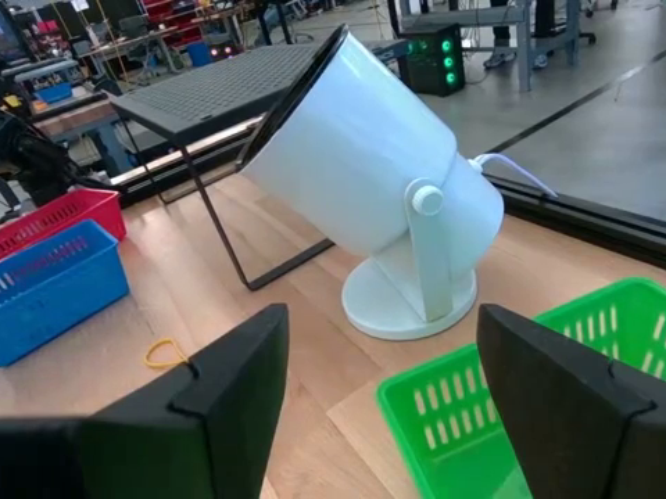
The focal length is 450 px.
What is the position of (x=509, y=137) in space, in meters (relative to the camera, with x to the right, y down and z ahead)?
(0.953, -0.602, 2.391)

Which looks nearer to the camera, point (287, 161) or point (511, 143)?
point (287, 161)

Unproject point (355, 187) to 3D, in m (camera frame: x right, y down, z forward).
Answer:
(0.013, -0.034, 0.245)

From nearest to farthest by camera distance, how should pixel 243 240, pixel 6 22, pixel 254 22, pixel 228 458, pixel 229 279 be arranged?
pixel 228 458 < pixel 229 279 < pixel 243 240 < pixel 6 22 < pixel 254 22

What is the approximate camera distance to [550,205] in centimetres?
37.6

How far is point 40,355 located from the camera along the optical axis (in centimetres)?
41.4

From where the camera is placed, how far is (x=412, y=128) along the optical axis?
0.24 meters

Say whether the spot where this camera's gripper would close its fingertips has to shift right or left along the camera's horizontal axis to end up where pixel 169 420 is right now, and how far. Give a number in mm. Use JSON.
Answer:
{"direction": "left", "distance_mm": 34}

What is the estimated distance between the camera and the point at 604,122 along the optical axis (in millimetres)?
2250

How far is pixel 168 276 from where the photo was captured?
1.562 ft

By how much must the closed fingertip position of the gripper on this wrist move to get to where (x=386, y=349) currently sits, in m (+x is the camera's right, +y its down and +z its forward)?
(0.023, 0.051, 0.200)

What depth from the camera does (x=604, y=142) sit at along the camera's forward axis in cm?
208.6

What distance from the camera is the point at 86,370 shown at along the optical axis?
379 mm

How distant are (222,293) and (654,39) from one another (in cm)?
394.7

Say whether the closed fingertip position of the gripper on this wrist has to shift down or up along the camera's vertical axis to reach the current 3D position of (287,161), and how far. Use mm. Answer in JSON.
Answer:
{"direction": "up", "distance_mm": 65}

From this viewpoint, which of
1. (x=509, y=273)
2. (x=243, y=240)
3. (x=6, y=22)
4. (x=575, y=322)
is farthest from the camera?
(x=6, y=22)

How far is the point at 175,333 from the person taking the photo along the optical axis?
1.277ft

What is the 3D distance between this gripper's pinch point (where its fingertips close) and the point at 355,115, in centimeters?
14.9

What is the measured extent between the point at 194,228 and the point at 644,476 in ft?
1.80

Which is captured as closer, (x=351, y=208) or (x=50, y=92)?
(x=351, y=208)

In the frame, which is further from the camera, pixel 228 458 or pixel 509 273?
pixel 509 273

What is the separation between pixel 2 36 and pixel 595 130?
312.8cm

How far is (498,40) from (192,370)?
13.025ft

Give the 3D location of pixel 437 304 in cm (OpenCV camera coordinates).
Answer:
(6.8, 3.6, 29.1)

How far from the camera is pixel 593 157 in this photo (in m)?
2.00

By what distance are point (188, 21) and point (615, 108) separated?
342.2cm

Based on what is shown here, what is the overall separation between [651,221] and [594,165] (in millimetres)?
1881
